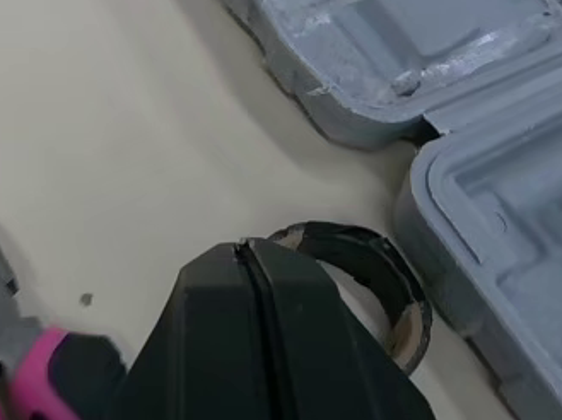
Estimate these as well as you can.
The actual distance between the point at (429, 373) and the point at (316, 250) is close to 4 cm.
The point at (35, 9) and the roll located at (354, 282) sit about 13 cm from each other.
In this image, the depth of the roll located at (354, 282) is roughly 17 cm.
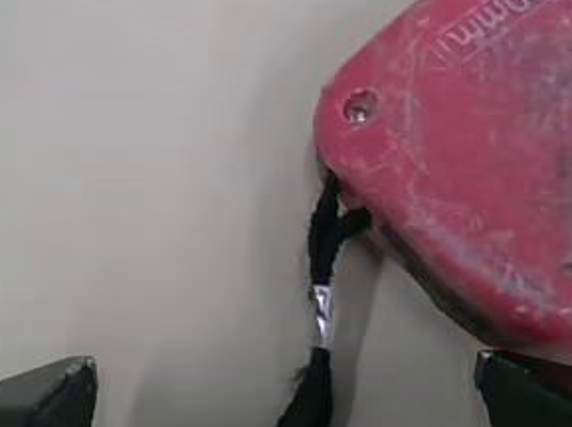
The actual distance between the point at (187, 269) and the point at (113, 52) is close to 4 cm.
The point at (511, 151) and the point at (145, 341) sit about 5 cm from each other.
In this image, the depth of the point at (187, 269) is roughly 11 cm.
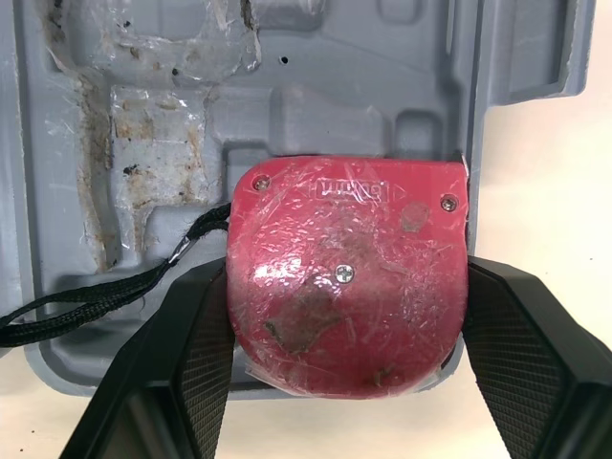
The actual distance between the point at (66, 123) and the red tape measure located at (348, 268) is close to 8 cm.
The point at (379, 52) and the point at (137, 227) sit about 8 cm from each other.
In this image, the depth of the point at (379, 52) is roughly 11 cm.
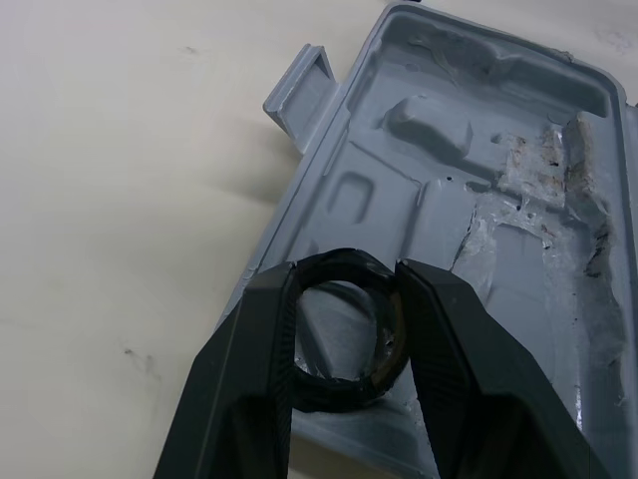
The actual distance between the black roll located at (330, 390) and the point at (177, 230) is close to 8 cm.
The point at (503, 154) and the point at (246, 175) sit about 11 cm from each other.
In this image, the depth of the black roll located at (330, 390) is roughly 9 cm.
